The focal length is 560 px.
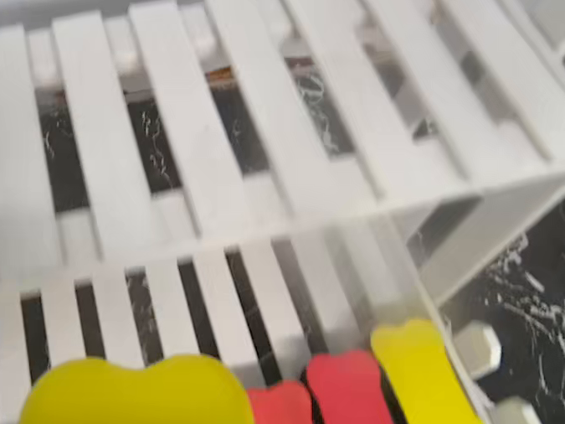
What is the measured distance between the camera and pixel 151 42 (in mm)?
209

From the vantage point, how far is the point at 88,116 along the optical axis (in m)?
0.186

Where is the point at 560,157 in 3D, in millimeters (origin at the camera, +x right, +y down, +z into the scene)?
(88, -16, 218)

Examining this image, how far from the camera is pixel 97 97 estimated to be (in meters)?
0.190

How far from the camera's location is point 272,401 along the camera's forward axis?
0.277m

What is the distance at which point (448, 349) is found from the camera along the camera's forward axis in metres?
0.319

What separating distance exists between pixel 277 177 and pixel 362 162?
0.029m

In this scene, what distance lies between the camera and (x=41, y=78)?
196 mm

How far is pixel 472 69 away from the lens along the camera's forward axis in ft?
0.799

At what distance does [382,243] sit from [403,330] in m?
0.057

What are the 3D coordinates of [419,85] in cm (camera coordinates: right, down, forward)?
(4.5, -4.2, 22.2)

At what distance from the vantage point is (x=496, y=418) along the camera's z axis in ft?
0.989

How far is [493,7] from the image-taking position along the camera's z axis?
24.9 cm

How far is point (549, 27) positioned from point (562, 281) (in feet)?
1.151

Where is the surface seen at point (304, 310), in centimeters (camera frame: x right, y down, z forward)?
(0.9, 5.4, 33.9)

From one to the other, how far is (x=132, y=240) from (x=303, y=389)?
15.0cm
